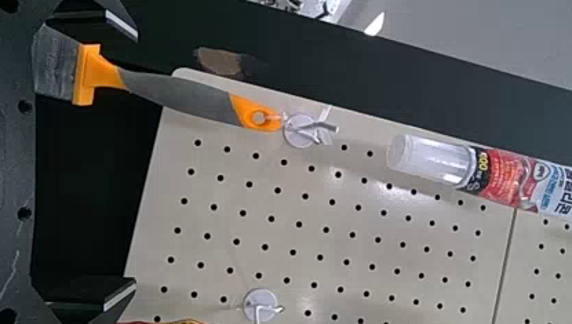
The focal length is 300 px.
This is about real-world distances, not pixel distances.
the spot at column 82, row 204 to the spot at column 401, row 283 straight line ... 0.359 meters
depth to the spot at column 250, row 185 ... 0.312 meters
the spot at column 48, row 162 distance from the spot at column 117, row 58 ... 0.137 meters
